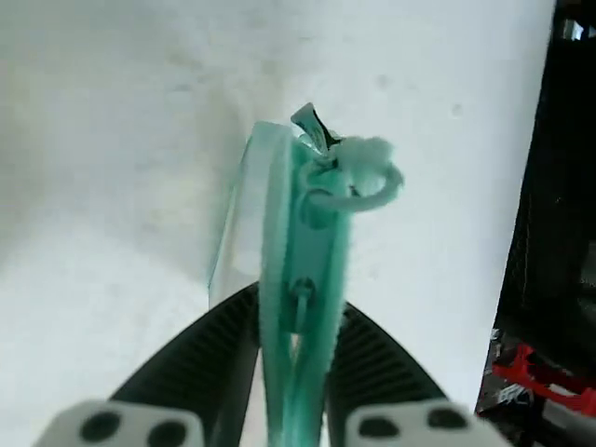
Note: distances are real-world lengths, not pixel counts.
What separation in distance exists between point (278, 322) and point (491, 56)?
0.397 meters

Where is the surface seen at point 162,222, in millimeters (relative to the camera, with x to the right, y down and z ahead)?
(-98, -1, 279)

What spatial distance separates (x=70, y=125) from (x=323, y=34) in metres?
0.182

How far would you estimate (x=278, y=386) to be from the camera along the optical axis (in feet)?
0.365

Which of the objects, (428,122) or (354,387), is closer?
(354,387)

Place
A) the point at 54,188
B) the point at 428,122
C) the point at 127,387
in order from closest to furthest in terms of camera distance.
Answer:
the point at 127,387 → the point at 54,188 → the point at 428,122

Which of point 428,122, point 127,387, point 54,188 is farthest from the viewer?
point 428,122

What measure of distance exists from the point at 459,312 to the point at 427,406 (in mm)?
438

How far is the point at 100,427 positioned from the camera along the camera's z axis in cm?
7.4

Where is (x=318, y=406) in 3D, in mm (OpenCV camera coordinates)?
(2, 46, 106)

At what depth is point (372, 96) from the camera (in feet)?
1.131

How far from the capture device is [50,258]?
249 mm

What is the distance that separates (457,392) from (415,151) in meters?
0.324

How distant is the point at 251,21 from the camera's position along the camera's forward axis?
279 mm

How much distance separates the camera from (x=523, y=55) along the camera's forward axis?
43.4 centimetres

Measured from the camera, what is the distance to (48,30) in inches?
8.75

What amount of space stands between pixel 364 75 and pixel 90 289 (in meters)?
0.252

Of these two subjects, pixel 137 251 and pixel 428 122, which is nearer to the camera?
pixel 137 251

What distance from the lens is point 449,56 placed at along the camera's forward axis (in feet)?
1.246

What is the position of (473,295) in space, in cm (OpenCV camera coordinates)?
(19.2, 8.4, 49.2)

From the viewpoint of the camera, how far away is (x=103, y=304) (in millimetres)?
273

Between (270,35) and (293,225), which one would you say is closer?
(293,225)

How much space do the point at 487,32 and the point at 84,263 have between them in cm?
39.4
